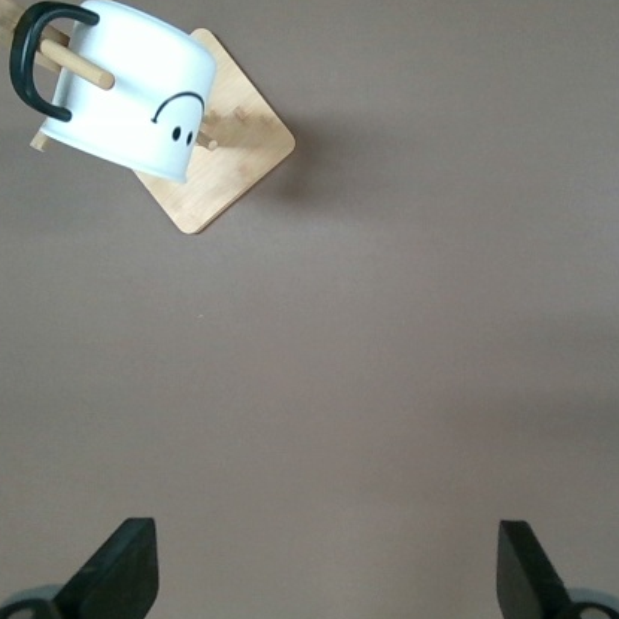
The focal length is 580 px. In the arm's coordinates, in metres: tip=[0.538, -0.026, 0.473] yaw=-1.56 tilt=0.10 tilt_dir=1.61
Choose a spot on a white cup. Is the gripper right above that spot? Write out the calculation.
White cup: at (142, 124)
Spot straight below the gripper: (397, 349)
Offset right in the image ≈ -0.137 m
Offset up in the image ≈ 0.170 m
Image right, in the arm's axes = (cos(yaw), sin(yaw)) = (cos(-1.56), sin(-1.56)) = (0.011, -1.000)
Image up, in the arm's axes = (-sin(yaw), cos(yaw)) = (1.000, 0.011)
Move = offset right · image right + offset up · image up = -0.137 · (0.011, -1.000) + 0.170 · (1.000, 0.011) = (0.168, 0.139) m
New position = tip + move = (0.538, -0.026) + (0.168, 0.139) = (0.706, 0.113) m
Distance to move = √(0.168² + 0.139²) = 0.218 m
Lined up (within 0.02 m)? 0.218 ≥ 0.02, so no
